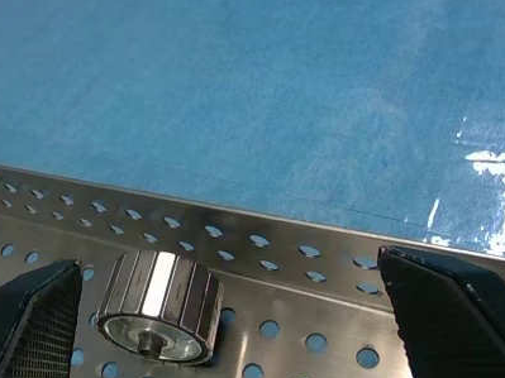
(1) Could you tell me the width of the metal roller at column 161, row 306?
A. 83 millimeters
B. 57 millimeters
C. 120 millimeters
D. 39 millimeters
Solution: D
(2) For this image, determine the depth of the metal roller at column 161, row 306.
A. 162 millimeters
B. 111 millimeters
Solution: A
